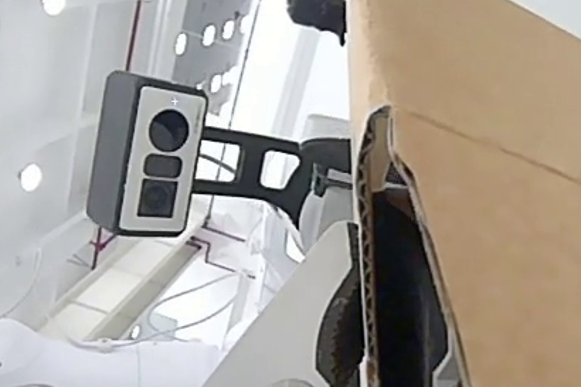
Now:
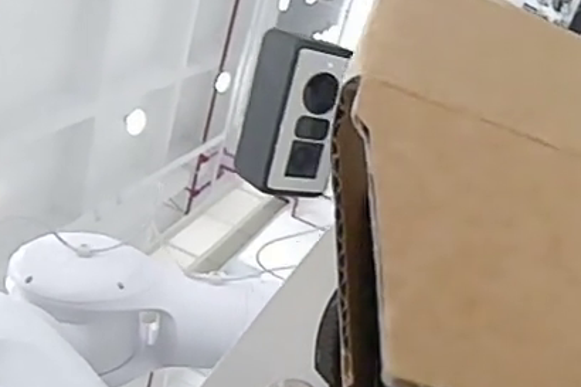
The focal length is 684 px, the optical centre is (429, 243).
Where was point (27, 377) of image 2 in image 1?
out of view
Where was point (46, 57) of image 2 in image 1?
out of view
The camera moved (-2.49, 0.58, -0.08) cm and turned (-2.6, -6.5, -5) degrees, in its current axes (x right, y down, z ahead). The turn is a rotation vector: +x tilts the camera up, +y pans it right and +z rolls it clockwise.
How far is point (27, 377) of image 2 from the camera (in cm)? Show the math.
Same point in image 1: out of view, so can't triangulate
Estimated depth ≈ 40.6 cm
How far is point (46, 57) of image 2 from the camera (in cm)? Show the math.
Same point in image 1: out of view, so can't triangulate
Estimated depth ≈ 484.4 cm
